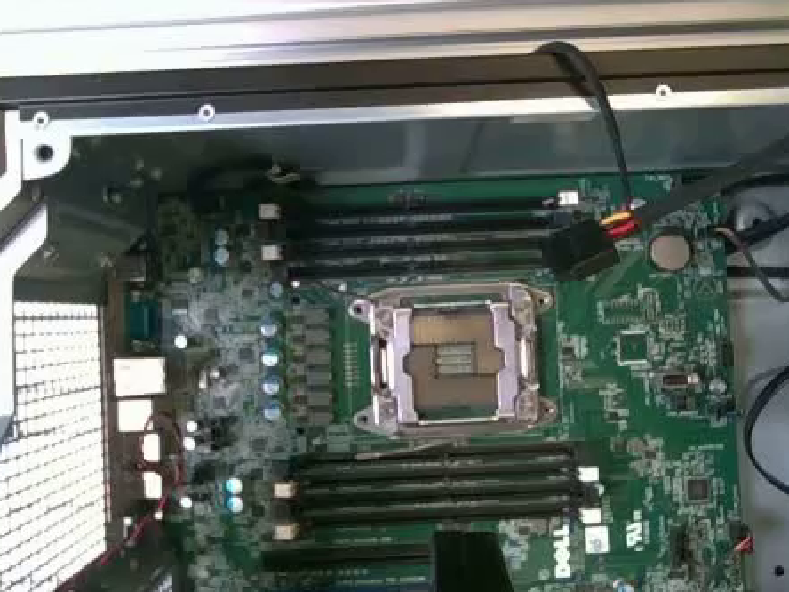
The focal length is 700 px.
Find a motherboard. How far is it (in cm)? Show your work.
Pixel: (388, 374)
Edges: (175, 420), (732, 398)
Size in pixels = √((732 - 175)² + (420 - 398)²) = 557 px
True size ≈ 28.5 cm
Distance = focal length × true size / size in pixels = 700 × 28.5 / 557 = 35.8 cm
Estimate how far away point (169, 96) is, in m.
0.21
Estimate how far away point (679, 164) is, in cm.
34.1
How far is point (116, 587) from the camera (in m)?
0.30
